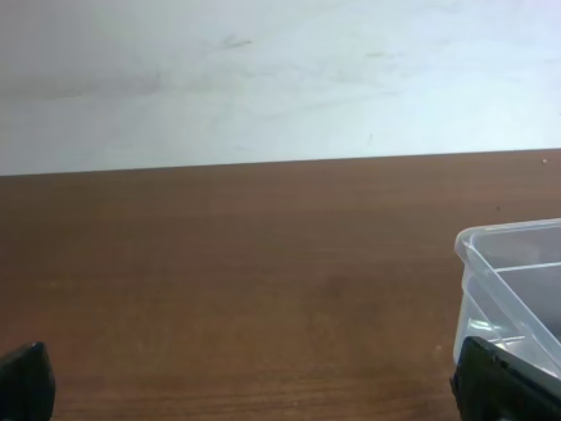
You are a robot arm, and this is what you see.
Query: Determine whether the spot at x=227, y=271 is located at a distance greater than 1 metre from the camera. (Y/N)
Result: N
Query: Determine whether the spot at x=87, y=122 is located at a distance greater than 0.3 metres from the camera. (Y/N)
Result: Y
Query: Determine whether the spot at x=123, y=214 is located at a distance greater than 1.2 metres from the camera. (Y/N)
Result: N
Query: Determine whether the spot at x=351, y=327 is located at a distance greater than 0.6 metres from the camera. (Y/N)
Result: N
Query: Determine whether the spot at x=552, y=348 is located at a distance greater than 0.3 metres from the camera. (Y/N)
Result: N
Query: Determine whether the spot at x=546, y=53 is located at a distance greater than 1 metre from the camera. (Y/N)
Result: N
